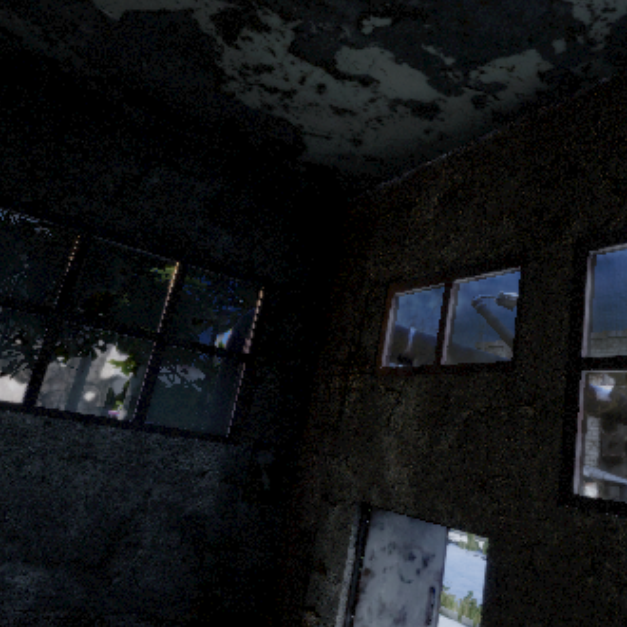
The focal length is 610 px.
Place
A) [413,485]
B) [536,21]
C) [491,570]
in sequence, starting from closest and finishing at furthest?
[536,21], [491,570], [413,485]

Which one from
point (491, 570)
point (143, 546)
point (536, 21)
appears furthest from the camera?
point (143, 546)

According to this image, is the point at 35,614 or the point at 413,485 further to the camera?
the point at 35,614

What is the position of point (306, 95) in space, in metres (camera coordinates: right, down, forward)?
(-0.05, -2.77, 7.58)

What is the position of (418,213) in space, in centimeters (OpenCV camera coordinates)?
(153, -142, 840)

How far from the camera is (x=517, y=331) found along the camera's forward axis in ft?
20.3

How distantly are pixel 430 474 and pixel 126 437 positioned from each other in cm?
407

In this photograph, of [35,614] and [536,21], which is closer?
[536,21]

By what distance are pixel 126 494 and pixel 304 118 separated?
5.42m

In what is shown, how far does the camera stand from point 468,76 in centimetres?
641

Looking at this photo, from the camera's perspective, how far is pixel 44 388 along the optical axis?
2935cm

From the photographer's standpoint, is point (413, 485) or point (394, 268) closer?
point (413, 485)

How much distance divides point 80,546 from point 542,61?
25.7 ft

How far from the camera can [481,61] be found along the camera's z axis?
610cm

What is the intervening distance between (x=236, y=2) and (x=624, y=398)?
13.5 metres

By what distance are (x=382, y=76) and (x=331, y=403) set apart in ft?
15.5

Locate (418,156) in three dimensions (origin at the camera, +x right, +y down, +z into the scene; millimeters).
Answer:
(1547, -2267, 8458)

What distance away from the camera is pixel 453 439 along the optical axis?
662 centimetres

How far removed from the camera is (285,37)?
21.4ft

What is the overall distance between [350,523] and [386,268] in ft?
11.3

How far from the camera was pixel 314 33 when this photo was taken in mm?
6336

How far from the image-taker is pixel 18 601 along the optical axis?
312 inches

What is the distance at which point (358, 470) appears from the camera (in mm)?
8107
